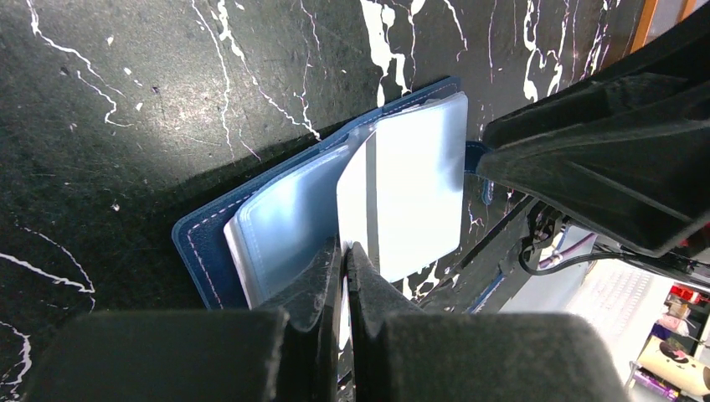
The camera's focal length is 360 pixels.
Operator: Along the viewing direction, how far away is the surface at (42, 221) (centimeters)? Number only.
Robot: 9.2
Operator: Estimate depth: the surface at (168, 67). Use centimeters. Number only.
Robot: 9.9
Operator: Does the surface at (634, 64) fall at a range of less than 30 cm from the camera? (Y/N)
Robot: Y
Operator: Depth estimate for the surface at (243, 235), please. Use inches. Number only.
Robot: 4.5
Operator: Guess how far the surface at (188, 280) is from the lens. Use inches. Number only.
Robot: 5.0
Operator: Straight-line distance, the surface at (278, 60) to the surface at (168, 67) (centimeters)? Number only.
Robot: 3.5
